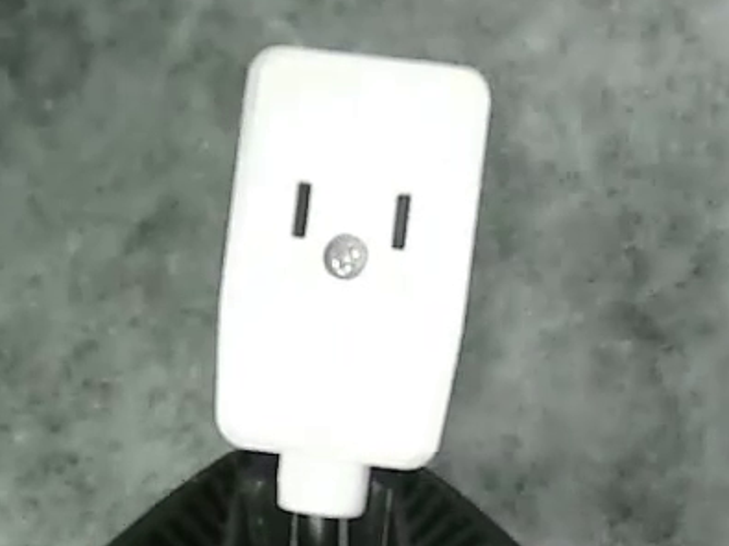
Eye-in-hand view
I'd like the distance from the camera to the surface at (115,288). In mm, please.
Somewhere near 121 mm.

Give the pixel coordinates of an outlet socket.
(353,244)

